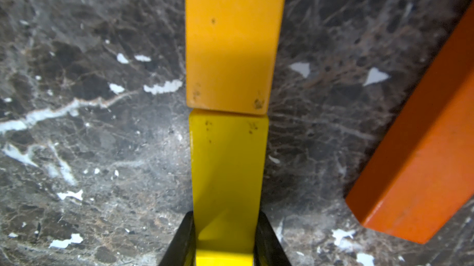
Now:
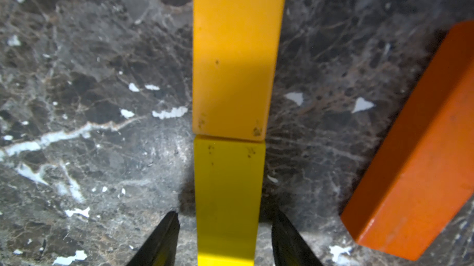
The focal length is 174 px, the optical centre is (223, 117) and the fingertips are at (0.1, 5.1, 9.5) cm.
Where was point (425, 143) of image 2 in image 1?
[447, 117]
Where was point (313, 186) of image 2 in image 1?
[317, 167]
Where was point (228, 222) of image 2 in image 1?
[227, 204]
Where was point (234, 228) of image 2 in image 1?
[233, 211]
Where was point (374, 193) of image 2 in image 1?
[384, 173]
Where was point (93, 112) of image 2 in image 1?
[79, 87]
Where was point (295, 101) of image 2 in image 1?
[301, 73]
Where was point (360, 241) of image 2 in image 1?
[366, 223]
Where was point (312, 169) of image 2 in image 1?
[317, 148]
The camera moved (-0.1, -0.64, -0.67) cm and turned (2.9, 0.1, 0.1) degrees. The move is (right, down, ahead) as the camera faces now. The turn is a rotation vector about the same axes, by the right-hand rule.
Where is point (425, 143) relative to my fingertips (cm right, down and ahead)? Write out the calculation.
Same point in image 1: (447, 117)
Lens distortion: small
Corrected for the turn = (447, 117) rotated by (-2.9, -0.1, -0.1) degrees = (446, 125)
Shift in x = 446 - 425 = 21 px
Pixels from centre = 446 - 223 = 223 px
Depth = (focal length * move right - pixels from centre * move ahead) / shift = (174 * (-0.1) - 223 * (-0.67)) / 21 = (-17.4 - (-149.41)) / 21 = 132.01 / 21 = 6.3 cm
Right of the camera = (x - centre x) * depth / focal length = (425 - 223) * 6.3 / 174 = 7.3 cm
Down from the camera = (y - centre y) * depth / focal length = (143 - 117) * 6.3 / 174 = 0.9 cm
Offset = (right, down, depth) - fingertips = (7.3, 0.9, 6.3) - (0.1, 5.1, 9.5) = (7.2, -4.2, -3.2) cm
Between the fingers? no
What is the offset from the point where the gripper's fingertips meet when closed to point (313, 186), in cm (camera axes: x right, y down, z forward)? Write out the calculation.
Same point in image 1: (317, 167)
Lens distortion: small, but non-square pixels can throw off triangulation
Estimated depth: about 8.8 cm
Right of the camera: about 4.5 cm
Down from the camera: about 3.3 cm
Offset = (right, down, depth) - fingertips = (4.5, 3.3, 8.8) - (0.1, 5.1, 9.5) = (4.4, -1.8, -0.7) cm
Between the fingers? no
